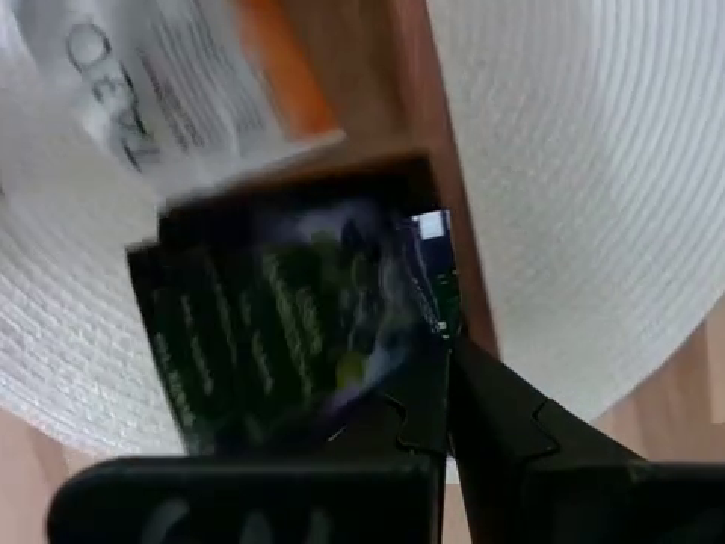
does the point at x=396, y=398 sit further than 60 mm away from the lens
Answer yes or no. Yes
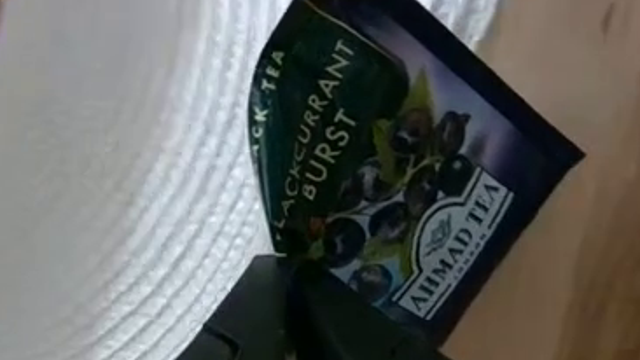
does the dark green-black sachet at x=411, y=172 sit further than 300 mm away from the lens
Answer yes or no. No
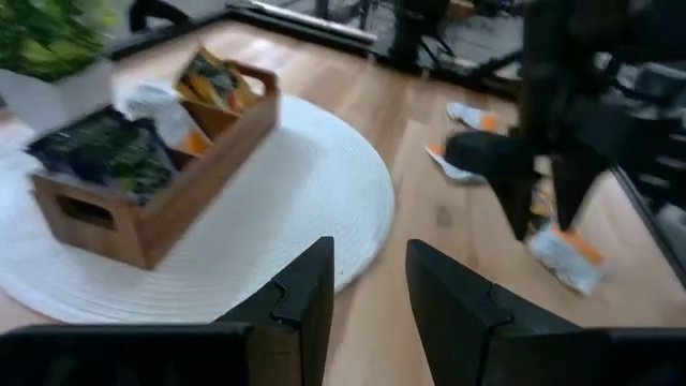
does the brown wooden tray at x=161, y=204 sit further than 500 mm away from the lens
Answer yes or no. No
